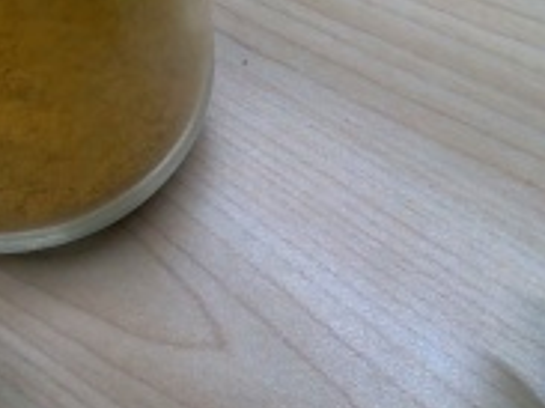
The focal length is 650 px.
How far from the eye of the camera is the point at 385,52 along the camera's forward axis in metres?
0.140

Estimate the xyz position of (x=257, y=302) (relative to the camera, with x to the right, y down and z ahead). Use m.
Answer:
(-0.003, 0.017, 0.109)

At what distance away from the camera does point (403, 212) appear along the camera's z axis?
122 mm

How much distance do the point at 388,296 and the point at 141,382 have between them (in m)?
0.044

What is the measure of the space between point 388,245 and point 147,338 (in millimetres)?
45

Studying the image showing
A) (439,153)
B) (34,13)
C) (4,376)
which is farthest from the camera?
(439,153)

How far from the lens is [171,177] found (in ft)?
0.389

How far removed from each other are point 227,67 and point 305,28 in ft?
0.064

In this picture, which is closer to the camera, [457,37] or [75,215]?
[75,215]

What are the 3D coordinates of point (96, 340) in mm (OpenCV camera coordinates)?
(-29, 22, 102)

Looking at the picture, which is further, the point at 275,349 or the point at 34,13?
the point at 275,349

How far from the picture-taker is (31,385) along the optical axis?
97 mm

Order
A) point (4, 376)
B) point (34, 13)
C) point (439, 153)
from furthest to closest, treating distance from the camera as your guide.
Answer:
point (439, 153) → point (4, 376) → point (34, 13)

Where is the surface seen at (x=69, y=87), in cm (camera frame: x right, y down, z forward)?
(-2.6, -1.5, 8.2)

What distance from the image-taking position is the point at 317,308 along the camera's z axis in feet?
0.361

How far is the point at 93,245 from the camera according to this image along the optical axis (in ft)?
0.363

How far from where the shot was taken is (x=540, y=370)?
109 millimetres

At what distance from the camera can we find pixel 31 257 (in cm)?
10.8

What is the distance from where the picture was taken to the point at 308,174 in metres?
0.123

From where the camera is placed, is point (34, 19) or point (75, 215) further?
point (75, 215)

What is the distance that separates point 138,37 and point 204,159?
39mm

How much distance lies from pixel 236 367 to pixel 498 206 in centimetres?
5.7

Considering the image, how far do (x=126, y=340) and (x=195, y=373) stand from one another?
0.49 inches
